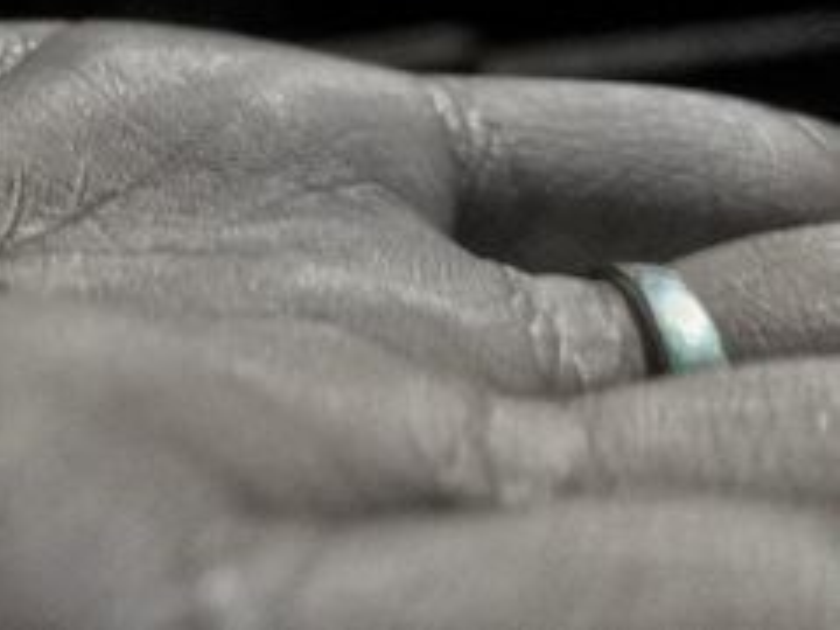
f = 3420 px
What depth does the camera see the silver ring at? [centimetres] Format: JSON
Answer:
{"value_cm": 33.2}
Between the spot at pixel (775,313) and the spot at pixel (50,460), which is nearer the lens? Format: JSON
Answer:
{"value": "spot at pixel (50,460)"}
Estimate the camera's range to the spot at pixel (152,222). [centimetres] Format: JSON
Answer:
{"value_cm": 34.4}
